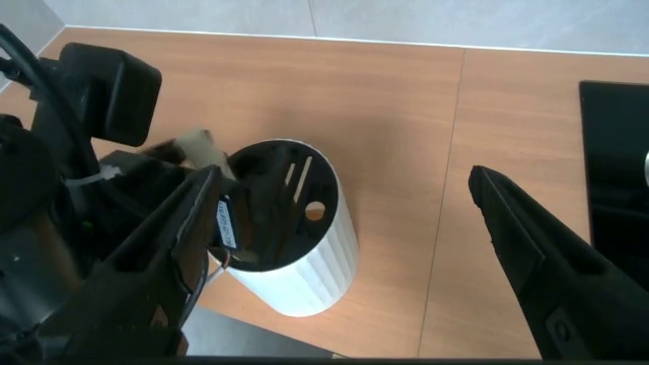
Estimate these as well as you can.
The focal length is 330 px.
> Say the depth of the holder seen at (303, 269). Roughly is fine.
33 cm.
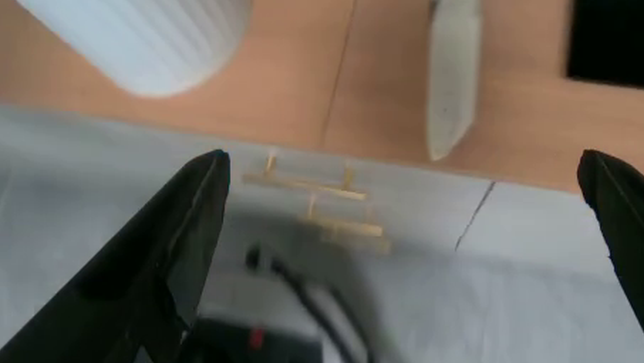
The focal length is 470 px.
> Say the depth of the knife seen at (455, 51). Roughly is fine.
41 cm.
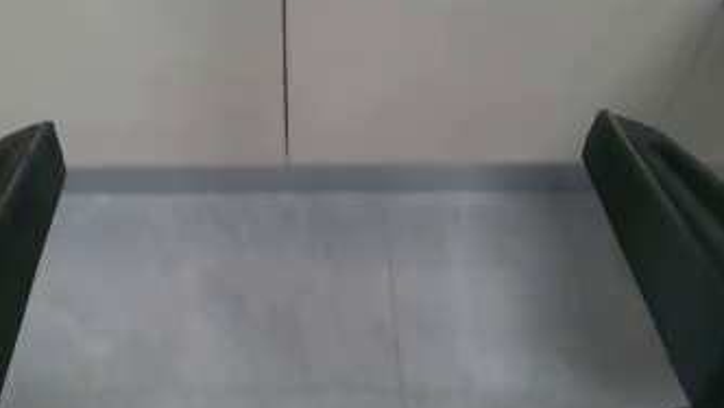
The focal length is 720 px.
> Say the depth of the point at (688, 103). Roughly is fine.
82 cm.
